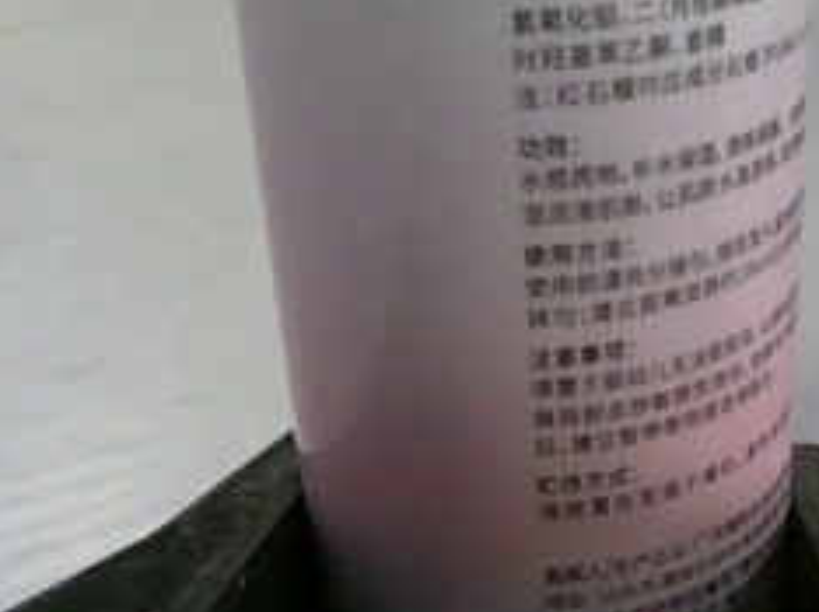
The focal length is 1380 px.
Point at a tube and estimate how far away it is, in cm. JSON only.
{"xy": [537, 96], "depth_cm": 8.7}
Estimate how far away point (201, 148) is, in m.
0.29
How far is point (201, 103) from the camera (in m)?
0.29
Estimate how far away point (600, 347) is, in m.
0.09
